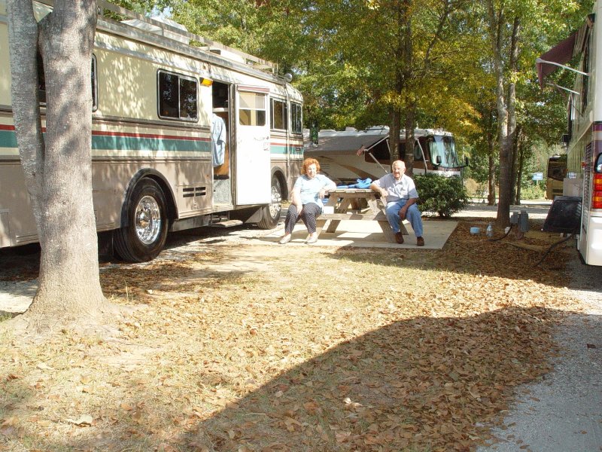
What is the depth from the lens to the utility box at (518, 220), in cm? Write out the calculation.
Edge pixels: (522, 210), (522, 233)
True size across the view ≈ 31.2 cm
Apparent size = 233 − 210 = 23 px
Focal length ≈ 690 px
Distance from the camera = focal length × true size / apparent size = 690 × 31.2 / 23 = 936.0 cm
